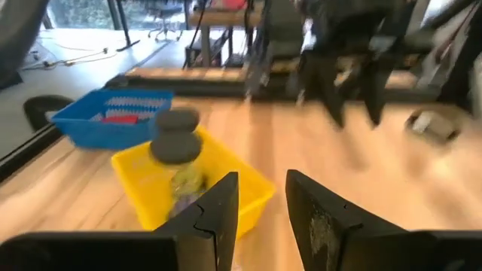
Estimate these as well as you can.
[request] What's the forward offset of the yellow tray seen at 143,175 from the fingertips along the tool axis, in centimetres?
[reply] 16.1 cm
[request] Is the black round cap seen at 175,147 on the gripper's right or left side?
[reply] left
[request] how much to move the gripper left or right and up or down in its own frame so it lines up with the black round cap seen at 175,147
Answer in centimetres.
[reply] 6.8 cm to the left; 2.4 cm down
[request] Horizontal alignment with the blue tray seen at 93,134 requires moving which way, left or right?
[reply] left
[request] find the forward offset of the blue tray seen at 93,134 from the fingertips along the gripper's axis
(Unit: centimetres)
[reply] 24.2 cm
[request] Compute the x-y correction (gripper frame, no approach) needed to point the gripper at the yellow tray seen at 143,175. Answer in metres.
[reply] 0.129 m to the left; 0.087 m down
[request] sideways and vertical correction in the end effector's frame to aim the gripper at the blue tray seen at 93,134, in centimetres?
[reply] 23.3 cm to the left; 6.3 cm down
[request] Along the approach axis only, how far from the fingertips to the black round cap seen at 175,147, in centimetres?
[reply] 9.7 cm
